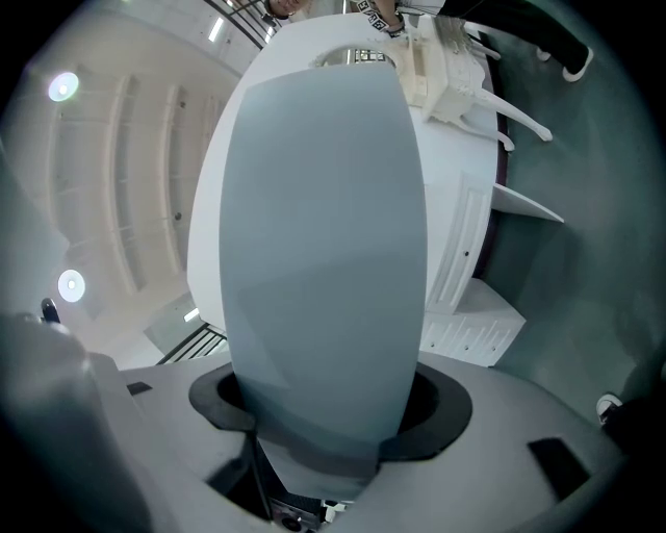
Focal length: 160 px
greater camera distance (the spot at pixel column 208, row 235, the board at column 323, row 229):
spot at pixel column 208, row 235
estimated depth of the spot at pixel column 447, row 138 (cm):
76.0
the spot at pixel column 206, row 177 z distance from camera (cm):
138.8
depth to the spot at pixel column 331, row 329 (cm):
5.8
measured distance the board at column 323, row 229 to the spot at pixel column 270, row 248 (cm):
2.1
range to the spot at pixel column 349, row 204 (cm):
5.5
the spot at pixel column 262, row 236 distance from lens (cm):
5.7
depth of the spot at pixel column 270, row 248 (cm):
5.7
